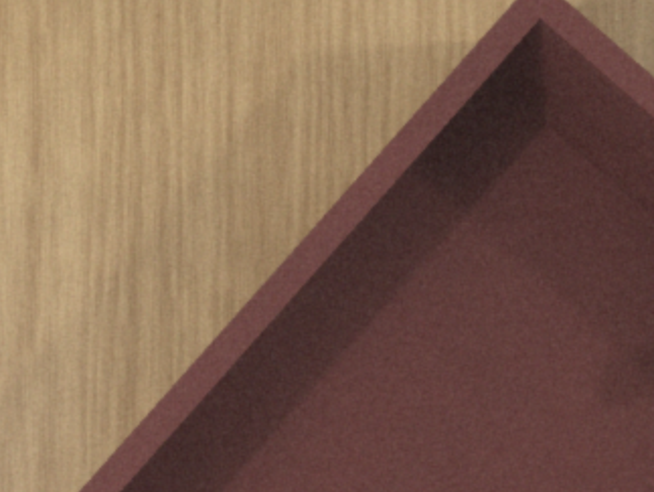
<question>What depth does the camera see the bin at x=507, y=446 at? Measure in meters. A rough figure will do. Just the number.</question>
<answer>0.32</answer>
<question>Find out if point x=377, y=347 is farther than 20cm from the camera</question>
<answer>Yes</answer>
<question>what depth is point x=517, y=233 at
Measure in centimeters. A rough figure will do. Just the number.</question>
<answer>32</answer>
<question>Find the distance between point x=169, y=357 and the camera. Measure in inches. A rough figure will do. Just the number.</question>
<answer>13</answer>
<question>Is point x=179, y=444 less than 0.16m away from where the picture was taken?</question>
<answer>No</answer>
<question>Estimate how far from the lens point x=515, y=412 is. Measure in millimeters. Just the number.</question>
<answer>319</answer>
